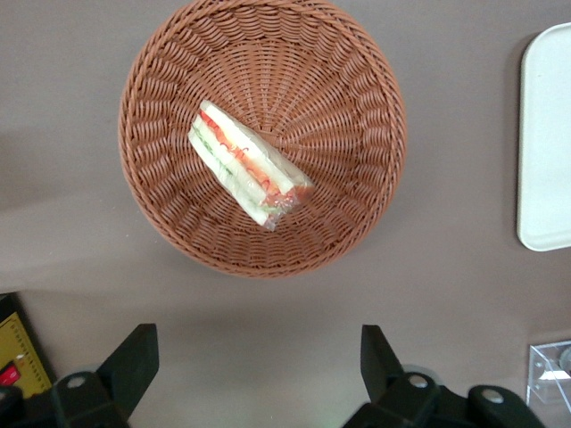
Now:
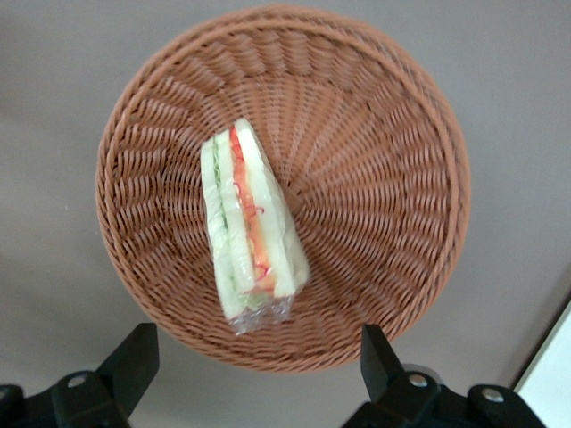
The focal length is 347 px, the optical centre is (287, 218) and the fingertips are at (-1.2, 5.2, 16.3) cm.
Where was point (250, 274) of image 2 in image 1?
[259, 189]
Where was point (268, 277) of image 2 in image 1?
[272, 184]
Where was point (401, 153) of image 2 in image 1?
[348, 83]
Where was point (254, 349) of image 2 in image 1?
[287, 259]
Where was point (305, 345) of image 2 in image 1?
[322, 240]
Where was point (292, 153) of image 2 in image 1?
[264, 105]
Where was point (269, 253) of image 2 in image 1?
[264, 170]
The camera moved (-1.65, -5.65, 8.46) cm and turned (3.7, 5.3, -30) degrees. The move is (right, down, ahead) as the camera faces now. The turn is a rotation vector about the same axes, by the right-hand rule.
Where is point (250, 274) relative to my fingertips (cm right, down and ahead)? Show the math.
Same point in image 1: (259, 189)
Lens distortion: small
With the camera's turn undone = (259, 189) rotated by (-3.7, -5.3, 30) degrees = (241, 192)
Shift in y = 192 − 274 = -82 px
Pixels from centre = 192 − 218 = -26 px
Depth = (focal length × move down − pixels from centre × move ahead) ÷ shift = (347 × (-5.65) − (-26) × 8.46) ÷ (-82) = (-1960.55 − (-219.96)) ÷ (-82) = -1740.59 ÷ (-82) = 21.2 cm
Right of the camera = (x − centre x) × depth ÷ focal length = (250 − 287) × 21.2 ÷ 347 = -2.3 cm
Down from the camera = (y − centre y) × depth ÷ focal length = (274 − 218) × 21.2 ÷ 347 = 3.4 cm
From the fingertips = (right, down, depth) − fingertips = (-2.3, 3.4, 21.2) − (-1.2, 5.2, 16.3) = (-1.1, -1.8, 4.9) cm
Between the fingers? no
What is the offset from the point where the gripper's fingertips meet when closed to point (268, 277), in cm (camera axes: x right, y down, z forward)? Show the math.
Same point in image 1: (272, 184)
Lens distortion: small
With the camera's turn undone = (272, 184) rotated by (-3.7, -5.3, 30) degrees = (255, 194)
Shift in y = 194 − 277 = -83 px
Pixels from centre = 194 − 218 = -24 px
Depth = (focal length × move down − pixels from centre × move ahead) ÷ shift = (347 × (-5.65) − (-24) × 8.46) ÷ (-83) = (-1960.55 − (-203.04)) ÷ (-83) = -1757.51 ÷ (-83) = 21.2 cm
Right of the camera = (x − centre x) × depth ÷ focal length = (268 − 287) × 21.2 ÷ 347 = -1.2 cm
Down from the camera = (y − centre y) × depth ÷ focal length = (277 − 218) × 21.2 ÷ 347 = 3.6 cm
From the fingertips = (right, down, depth) − fingertips = (-1.2, 3.6, 21.2) − (-1.2, 5.2, 16.3) = (0.0, -1.6, 4.9) cm
Between the fingers? no
